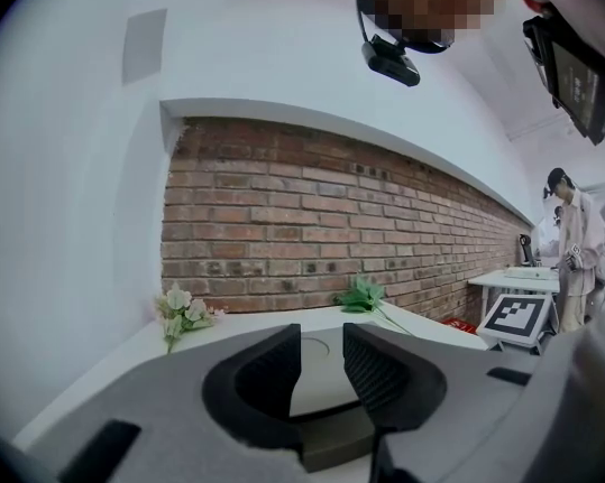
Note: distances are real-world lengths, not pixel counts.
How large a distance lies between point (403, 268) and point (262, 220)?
64.6cm

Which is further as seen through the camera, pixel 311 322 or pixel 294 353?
pixel 311 322

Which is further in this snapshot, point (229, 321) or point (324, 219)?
point (324, 219)

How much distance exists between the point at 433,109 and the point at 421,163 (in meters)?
0.349

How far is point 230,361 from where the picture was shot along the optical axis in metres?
0.065

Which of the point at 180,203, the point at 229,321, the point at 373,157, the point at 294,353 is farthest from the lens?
the point at 373,157

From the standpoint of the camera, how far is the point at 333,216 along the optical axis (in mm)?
626

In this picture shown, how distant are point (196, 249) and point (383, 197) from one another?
2.479 feet

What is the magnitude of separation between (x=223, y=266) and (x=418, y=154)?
0.950m

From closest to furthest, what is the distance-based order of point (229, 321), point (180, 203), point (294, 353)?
point (294, 353) < point (229, 321) < point (180, 203)

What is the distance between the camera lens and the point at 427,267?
735 mm

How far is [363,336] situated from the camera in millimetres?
83

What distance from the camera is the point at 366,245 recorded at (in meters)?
0.652

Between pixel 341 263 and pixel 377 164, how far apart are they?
0.495 m

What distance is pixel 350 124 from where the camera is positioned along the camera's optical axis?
0.529 meters

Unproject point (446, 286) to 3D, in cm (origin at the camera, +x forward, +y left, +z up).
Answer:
(77.4, -84.1, -27.0)

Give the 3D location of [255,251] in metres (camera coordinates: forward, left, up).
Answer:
(0.550, 0.155, -0.033)

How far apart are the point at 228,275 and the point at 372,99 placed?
2.824 feet

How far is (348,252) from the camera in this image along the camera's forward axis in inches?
24.83

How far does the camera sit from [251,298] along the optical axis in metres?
0.536

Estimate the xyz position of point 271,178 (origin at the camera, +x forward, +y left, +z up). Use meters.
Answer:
(0.578, 0.113, 0.222)

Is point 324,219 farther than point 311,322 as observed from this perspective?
Yes

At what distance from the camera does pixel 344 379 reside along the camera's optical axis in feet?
0.588
